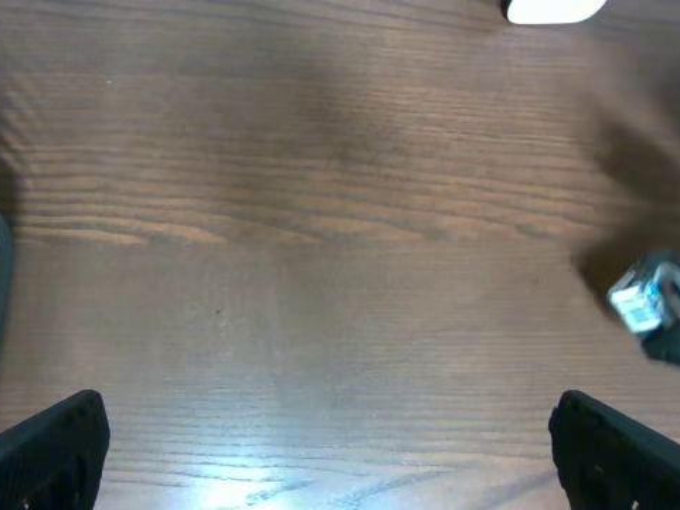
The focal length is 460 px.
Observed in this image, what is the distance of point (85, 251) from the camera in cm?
35.3

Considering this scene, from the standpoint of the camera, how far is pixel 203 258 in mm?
363

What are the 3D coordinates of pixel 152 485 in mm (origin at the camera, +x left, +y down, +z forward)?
(138, 169, 331)

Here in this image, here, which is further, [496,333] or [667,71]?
[667,71]

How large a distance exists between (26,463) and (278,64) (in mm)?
383

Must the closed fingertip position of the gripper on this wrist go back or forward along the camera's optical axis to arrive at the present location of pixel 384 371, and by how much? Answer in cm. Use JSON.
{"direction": "forward", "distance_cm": 26.9}

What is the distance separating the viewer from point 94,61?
14.94 inches

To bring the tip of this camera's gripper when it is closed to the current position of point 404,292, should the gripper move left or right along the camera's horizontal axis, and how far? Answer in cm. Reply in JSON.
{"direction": "right", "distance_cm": 5.6}

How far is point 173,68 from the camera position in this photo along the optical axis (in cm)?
38.6

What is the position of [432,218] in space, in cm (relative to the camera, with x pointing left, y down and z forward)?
(-7.8, -3.0, 39.0)

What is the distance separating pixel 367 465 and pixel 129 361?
19.8 cm

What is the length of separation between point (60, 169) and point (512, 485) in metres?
0.44

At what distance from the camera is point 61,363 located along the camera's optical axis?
0.34 meters

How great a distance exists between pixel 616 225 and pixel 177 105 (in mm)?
393

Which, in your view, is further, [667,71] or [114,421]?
[667,71]

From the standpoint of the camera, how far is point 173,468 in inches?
13.17

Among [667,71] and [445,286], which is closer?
[445,286]

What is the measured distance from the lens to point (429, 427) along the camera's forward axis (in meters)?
0.36

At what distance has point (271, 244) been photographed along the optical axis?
0.37 meters

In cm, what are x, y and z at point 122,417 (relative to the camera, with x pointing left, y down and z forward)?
(16.2, 12.1, 33.6)

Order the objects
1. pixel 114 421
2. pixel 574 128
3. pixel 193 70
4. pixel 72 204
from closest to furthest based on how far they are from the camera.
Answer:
pixel 114 421 < pixel 72 204 < pixel 193 70 < pixel 574 128

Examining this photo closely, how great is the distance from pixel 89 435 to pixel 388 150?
1.130 feet

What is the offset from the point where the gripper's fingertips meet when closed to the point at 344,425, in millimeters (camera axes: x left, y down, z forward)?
(-7, 97, 259)

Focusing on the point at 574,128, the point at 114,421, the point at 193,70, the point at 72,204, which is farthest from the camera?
the point at 574,128

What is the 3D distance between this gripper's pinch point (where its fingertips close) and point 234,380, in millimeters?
273

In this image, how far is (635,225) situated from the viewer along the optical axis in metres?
0.41

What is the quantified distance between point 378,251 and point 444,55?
191 mm
